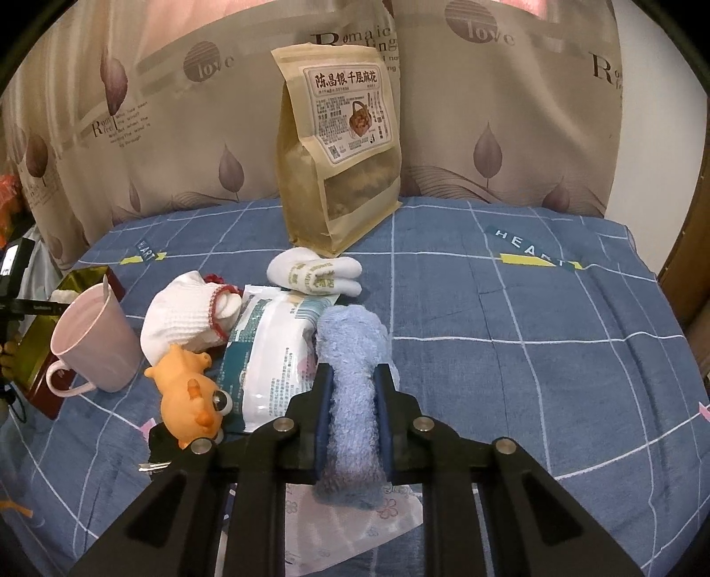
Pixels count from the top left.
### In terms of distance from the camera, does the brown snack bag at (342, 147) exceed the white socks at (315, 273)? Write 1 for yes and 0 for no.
1

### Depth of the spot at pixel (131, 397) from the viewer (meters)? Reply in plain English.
Close to 0.184m.

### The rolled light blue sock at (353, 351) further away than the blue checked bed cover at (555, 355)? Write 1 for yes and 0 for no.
0

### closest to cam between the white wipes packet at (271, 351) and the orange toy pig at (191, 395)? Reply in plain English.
Closer: the orange toy pig

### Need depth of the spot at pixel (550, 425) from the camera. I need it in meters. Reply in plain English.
Approximately 0.151m.

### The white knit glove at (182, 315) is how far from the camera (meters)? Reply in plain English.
Somewhere near 0.182m.

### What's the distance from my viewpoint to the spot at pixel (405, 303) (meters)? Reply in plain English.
Maybe 0.252m.

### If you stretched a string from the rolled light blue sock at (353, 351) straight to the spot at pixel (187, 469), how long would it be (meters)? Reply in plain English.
It's about 0.087m.

